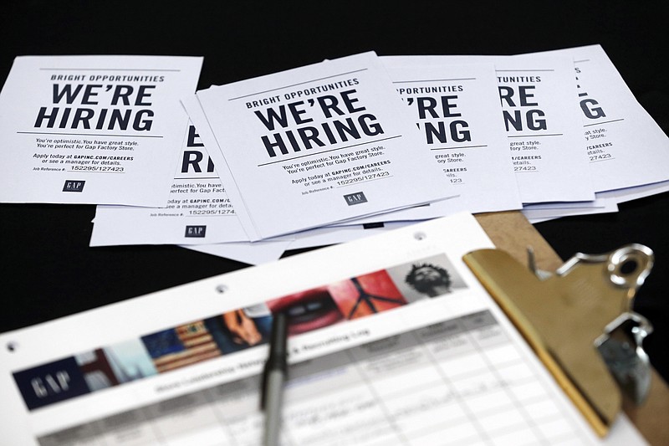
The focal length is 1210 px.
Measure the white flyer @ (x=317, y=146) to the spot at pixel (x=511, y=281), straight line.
About 7.1 in.
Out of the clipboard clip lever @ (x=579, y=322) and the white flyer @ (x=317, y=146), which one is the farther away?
The white flyer is more distant.
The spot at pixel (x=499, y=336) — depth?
Around 21.5 in.
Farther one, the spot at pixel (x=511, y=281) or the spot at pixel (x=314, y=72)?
The spot at pixel (x=314, y=72).
